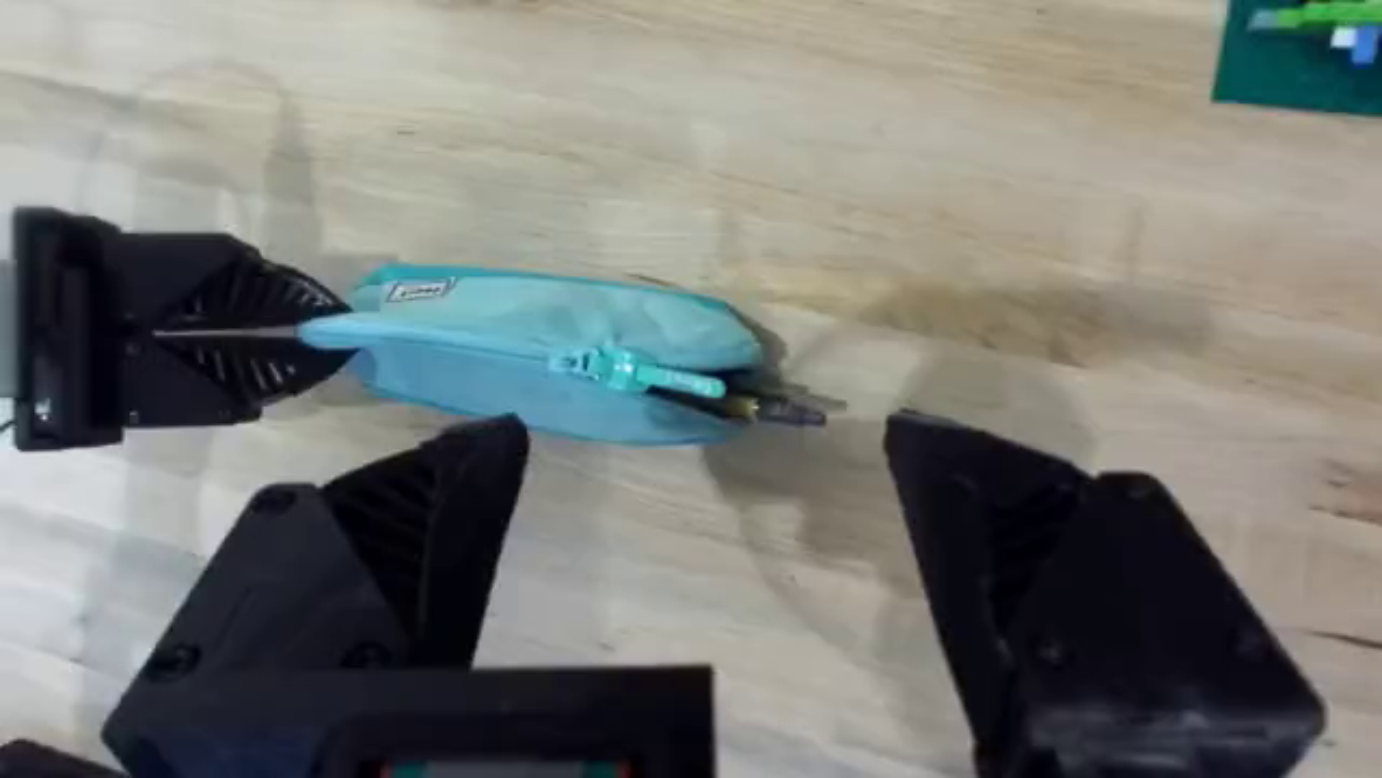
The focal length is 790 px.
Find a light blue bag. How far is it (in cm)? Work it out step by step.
Location: (573, 353)
Edge pixels: (306, 323), (722, 375)
Apparent size = √((722 - 306)² + (375 - 323)²) = 419 px
Real size ≈ 19.8 cm
Depth = focal length · real size / apparent size = 790 · 19.8 / 419 = 37.3 cm
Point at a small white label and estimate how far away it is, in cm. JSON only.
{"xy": [411, 290], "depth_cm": 41.7}
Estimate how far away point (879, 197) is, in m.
0.42
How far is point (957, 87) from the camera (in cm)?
41.6
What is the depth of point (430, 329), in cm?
36.7
